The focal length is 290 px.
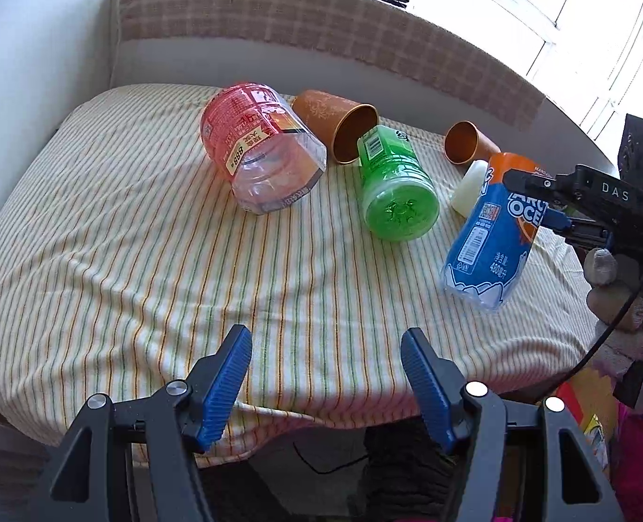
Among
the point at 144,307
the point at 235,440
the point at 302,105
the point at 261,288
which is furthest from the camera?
the point at 302,105

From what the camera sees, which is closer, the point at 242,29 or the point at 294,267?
the point at 294,267

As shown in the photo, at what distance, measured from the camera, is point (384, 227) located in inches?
9.47

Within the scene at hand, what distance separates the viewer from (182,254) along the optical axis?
0.628 ft

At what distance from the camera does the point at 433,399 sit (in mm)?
73

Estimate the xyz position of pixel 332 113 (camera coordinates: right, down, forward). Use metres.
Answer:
(0.011, -0.149, 0.266)

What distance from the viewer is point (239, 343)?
0.10 metres

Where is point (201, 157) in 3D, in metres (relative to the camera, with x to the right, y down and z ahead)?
(-0.118, -0.101, 0.256)

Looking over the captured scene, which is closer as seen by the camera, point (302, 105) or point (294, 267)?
point (294, 267)

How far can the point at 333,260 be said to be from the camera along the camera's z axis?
22.3 cm

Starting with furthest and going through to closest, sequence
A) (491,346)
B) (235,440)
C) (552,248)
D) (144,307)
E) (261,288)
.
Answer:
(552,248) > (491,346) > (261,288) > (144,307) > (235,440)

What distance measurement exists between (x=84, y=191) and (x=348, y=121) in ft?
0.93

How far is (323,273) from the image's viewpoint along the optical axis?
21.3 cm

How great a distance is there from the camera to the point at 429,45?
40.0 centimetres

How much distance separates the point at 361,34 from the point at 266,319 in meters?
0.49

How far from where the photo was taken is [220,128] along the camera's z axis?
7.76 inches

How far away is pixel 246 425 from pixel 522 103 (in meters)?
0.76

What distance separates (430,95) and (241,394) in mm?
592

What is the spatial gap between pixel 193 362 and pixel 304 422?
77 mm

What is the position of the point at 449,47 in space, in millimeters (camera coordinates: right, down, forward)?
(242, -405, 397)

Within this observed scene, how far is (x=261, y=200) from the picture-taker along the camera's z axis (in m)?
0.22

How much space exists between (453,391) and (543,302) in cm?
30.8

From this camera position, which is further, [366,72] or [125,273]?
[366,72]
